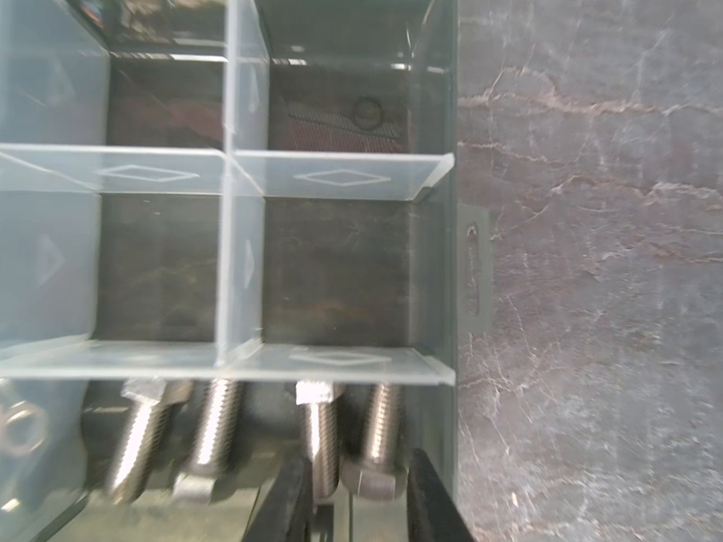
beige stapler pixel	not in the image
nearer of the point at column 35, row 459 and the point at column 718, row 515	point at column 35, row 459
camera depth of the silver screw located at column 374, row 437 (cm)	15.2
